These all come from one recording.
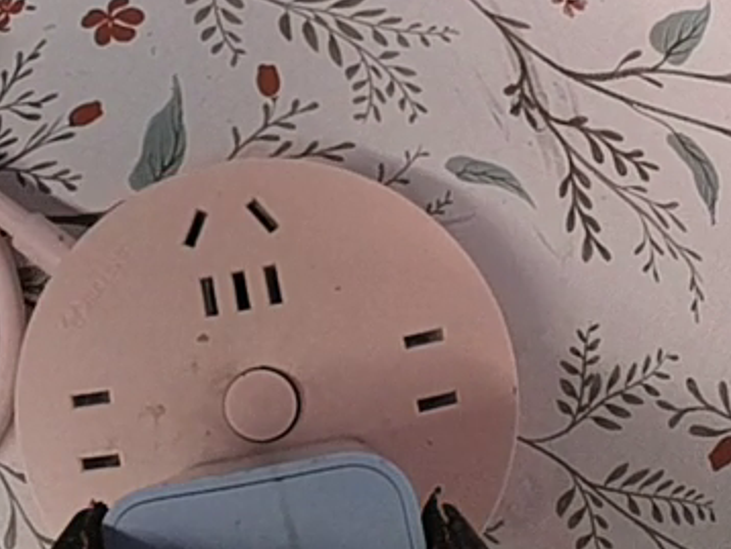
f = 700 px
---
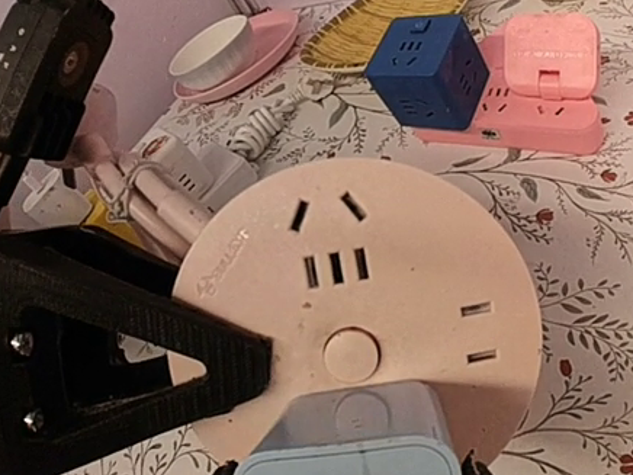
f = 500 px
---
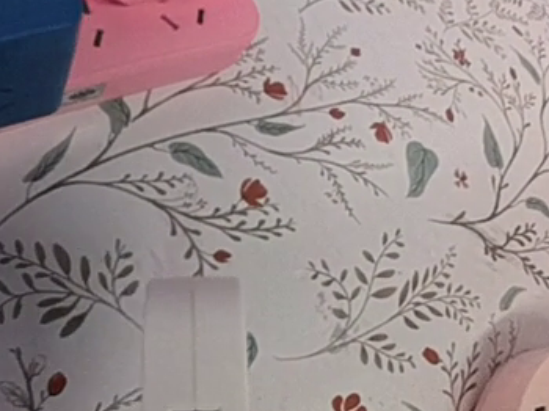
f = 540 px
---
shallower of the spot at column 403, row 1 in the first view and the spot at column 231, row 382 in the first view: The spot at column 231, row 382 in the first view.
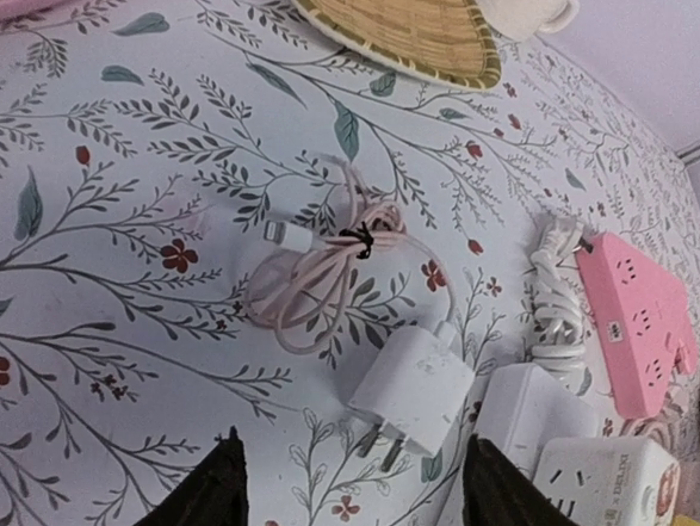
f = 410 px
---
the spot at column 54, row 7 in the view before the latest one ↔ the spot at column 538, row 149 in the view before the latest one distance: 11.2 inches.
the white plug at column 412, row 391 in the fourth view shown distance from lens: 6.1 inches.
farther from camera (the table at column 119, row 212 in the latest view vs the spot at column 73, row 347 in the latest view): The table at column 119, row 212 in the latest view.
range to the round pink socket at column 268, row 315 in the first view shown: 5.3 inches.
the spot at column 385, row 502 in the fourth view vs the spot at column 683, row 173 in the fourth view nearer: The spot at column 385, row 502 in the fourth view.
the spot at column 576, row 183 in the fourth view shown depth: 12.7 inches.
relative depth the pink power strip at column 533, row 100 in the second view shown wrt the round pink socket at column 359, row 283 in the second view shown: 7.1 inches.
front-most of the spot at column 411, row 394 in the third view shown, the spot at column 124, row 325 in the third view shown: The spot at column 124, row 325 in the third view shown.
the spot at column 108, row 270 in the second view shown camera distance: 6.1 inches.
